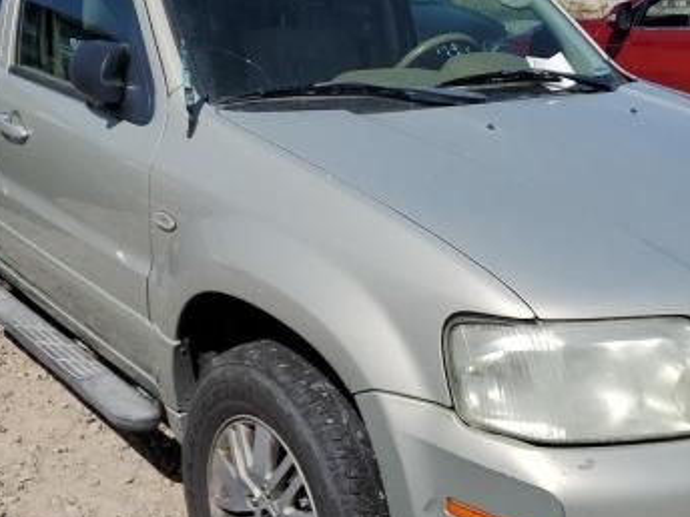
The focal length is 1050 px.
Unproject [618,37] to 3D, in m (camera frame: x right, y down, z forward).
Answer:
(1.84, -1.49, 6.97)

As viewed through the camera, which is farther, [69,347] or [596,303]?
[69,347]

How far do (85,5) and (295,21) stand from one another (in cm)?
70

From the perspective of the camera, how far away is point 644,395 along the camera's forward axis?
6.66ft

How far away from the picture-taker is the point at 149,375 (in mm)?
3090

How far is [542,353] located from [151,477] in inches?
81.0

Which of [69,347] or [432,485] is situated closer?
[432,485]

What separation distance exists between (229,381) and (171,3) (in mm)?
1138

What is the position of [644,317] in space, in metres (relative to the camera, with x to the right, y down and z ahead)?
(0.59, 0.12, 2.05)

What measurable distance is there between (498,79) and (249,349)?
1316 millimetres

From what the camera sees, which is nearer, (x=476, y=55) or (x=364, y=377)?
(x=364, y=377)

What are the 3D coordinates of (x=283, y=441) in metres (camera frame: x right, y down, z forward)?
(-0.14, 0.42, 2.41)

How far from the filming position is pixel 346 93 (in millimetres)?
2999

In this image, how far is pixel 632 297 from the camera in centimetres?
206

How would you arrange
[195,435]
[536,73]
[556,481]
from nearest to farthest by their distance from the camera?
[556,481] < [195,435] < [536,73]

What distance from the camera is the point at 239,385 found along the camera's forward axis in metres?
2.53

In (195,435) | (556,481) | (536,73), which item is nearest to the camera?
(556,481)

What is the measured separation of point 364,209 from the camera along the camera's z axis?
7.51ft

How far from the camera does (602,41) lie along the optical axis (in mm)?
7160

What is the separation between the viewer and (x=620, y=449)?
200 centimetres

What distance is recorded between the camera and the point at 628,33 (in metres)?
7.05

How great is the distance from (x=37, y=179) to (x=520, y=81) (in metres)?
1.63

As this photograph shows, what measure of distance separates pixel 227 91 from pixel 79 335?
118 centimetres
